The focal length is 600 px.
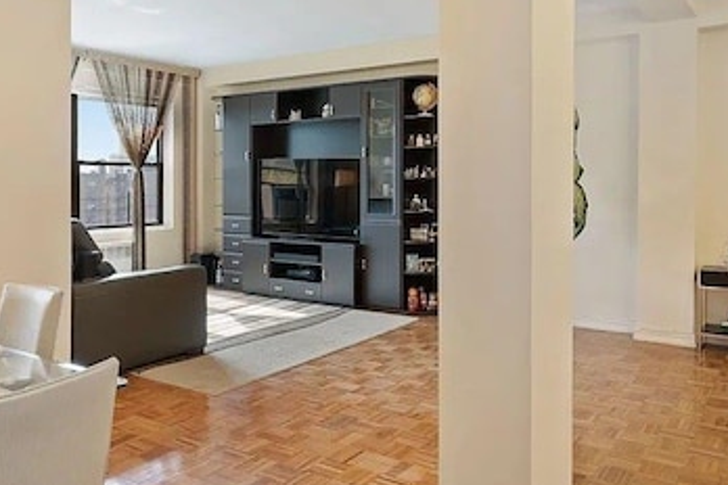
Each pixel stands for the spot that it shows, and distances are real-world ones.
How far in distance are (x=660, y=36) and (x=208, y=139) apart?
17.6 ft

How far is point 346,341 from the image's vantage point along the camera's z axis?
16.1 feet

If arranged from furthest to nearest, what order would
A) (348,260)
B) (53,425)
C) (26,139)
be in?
1. (348,260)
2. (26,139)
3. (53,425)

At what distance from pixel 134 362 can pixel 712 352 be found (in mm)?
4141

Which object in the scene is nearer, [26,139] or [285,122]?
[26,139]

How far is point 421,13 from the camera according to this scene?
4936mm

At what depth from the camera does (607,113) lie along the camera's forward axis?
16.5 ft

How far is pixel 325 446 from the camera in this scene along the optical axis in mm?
3008

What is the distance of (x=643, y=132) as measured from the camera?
184 inches

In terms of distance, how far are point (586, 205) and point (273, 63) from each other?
12.6 ft

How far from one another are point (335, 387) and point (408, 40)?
142 inches

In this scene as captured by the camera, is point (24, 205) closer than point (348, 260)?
Yes

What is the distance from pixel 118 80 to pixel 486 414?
20.2 feet

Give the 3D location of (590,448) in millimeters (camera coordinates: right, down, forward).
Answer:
(1097, 978, 2932)

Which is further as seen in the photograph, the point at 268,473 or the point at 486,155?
the point at 268,473

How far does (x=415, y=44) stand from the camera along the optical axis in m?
5.84

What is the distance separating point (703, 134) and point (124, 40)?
5.40 metres

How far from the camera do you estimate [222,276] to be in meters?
7.37

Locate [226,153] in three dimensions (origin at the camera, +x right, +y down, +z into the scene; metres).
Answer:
(-1.61, -1.08, 7.17)

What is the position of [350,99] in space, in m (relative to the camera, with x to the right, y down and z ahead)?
(-0.13, -1.52, 6.26)

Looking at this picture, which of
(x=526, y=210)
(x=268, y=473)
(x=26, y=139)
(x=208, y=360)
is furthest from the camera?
(x=208, y=360)

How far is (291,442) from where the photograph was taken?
3055mm

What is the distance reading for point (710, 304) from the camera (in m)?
4.80
